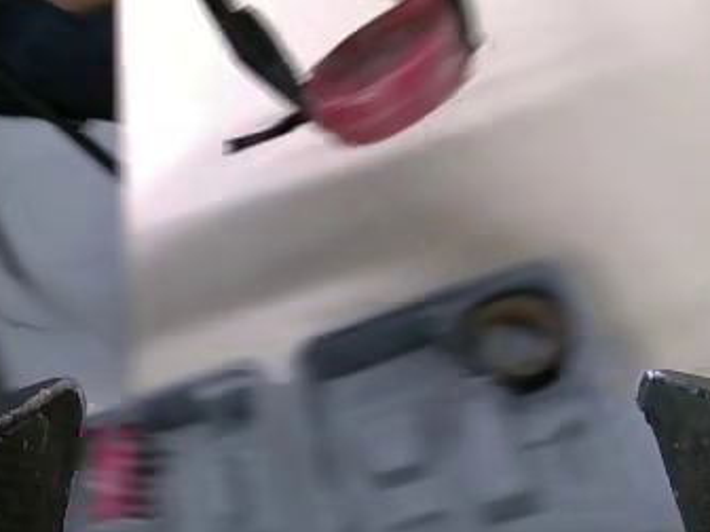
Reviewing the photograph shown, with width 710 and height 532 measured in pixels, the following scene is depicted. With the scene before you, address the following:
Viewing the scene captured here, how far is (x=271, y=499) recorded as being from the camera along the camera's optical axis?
0.32 metres

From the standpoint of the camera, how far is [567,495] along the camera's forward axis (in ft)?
0.94

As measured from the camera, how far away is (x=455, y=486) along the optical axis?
302 millimetres

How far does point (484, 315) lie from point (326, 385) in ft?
0.24

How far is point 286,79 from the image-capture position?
31.8 cm

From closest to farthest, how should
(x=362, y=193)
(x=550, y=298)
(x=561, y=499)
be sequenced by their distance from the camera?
1. (x=561, y=499)
2. (x=550, y=298)
3. (x=362, y=193)

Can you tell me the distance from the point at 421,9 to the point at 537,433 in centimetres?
15.7

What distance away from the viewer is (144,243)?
45.0 cm

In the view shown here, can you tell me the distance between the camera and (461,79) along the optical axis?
0.29 m

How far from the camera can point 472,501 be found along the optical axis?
29.6 centimetres

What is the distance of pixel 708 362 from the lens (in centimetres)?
31.8

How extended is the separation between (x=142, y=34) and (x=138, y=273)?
0.761 ft

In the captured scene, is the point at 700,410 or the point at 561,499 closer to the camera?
the point at 700,410

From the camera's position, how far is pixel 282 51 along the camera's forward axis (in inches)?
12.58

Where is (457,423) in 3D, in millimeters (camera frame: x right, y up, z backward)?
(39, -61, -318)

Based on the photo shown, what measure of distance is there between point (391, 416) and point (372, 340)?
35 mm

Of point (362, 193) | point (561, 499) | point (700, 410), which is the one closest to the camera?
point (700, 410)

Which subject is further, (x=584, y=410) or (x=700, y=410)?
(x=584, y=410)

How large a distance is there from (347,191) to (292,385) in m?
0.13

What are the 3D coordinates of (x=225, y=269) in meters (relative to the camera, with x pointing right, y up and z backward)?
(-0.067, -0.002, -0.419)

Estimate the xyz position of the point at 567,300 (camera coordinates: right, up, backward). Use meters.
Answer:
(0.083, -0.014, -0.330)

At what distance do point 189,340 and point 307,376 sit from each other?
81mm
